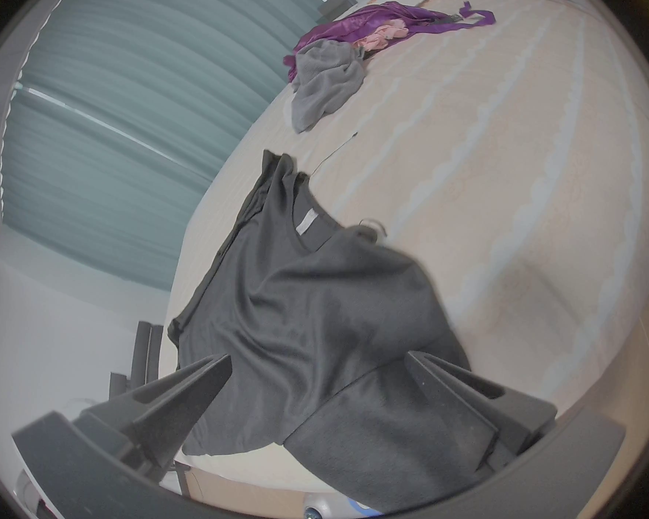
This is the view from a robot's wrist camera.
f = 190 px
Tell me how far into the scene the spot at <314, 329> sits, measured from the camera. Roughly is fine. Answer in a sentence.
Seen from the camera, the spot at <314, 329> lies at a depth of 16 centimeters.
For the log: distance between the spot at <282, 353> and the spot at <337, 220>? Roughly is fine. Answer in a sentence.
The direct distance between the spot at <282, 353> and the spot at <337, 220> works out to 15 centimeters.
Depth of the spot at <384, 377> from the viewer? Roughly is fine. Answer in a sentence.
The range from the camera to the spot at <384, 377> is 11 centimeters.
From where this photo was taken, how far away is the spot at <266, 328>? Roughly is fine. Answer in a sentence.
Along the camera's viewing axis, the spot at <266, 328> is 21 centimeters out.
